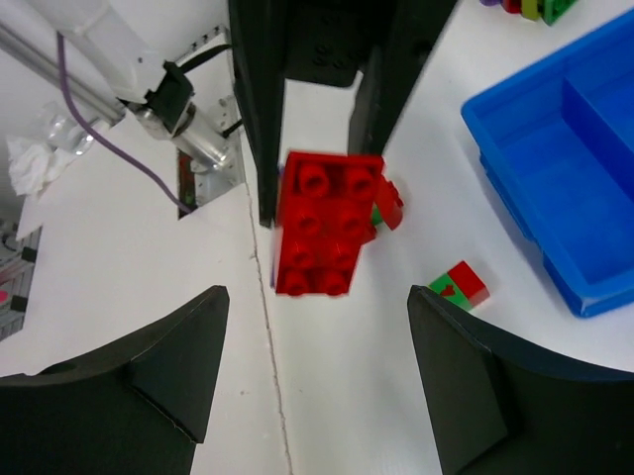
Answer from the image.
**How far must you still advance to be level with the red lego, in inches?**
Approx. 0.5 in.

